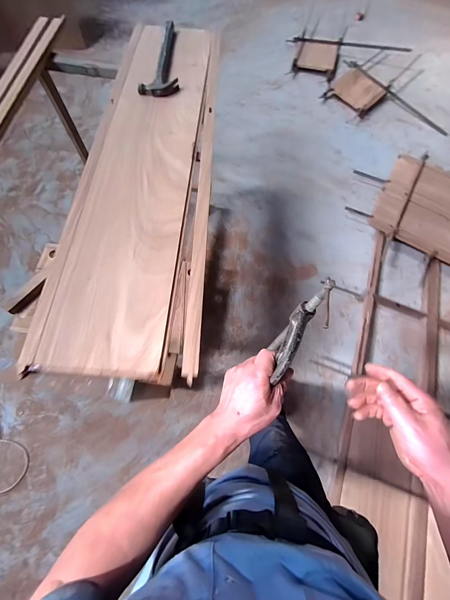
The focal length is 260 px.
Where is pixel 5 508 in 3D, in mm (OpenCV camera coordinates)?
(-879, 835, 1029)

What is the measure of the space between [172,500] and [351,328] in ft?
4.359

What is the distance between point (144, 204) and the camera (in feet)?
2.373

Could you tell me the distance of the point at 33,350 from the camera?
0.570m

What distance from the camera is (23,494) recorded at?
1061mm

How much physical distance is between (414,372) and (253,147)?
168.6cm

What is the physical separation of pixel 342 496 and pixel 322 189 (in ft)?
5.496

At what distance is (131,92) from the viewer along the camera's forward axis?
0.860m

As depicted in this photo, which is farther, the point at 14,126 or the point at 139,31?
the point at 14,126

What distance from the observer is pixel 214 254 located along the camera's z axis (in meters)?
1.502

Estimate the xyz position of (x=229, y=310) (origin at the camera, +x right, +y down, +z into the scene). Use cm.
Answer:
(2.3, 5.8, 141.4)

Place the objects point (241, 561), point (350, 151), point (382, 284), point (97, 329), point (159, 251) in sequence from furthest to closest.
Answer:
point (350, 151) > point (382, 284) > point (159, 251) > point (97, 329) > point (241, 561)

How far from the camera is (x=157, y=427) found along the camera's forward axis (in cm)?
119.7

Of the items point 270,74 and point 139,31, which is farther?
point 270,74

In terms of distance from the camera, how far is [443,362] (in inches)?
53.31

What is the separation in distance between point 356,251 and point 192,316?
1.308 m

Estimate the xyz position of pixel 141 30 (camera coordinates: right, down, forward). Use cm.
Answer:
(-33.1, -107.2, 102.4)

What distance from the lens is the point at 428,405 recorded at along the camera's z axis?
11.82 inches

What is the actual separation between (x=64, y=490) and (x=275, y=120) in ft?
8.135

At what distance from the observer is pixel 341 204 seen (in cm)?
160.8

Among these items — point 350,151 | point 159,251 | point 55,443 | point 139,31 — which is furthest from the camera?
point 350,151

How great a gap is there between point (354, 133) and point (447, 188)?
30.19 inches

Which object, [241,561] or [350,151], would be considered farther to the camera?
[350,151]
